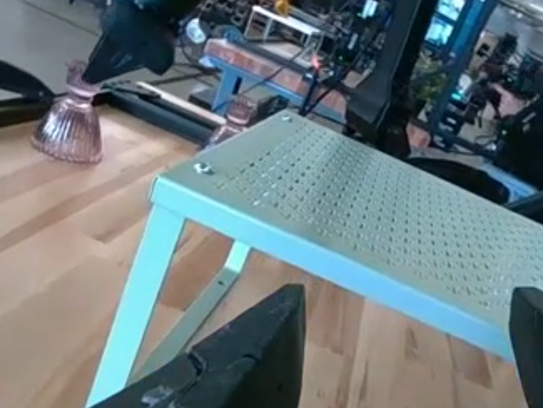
The z-distance from the camera to the spot at 319,198 is 27.1 cm.
distance from the spot at 319,198 to the spot at 39,380 is roughly 19.0 cm
The distance between the lens and the spot at 57,295 is 39.7 cm.
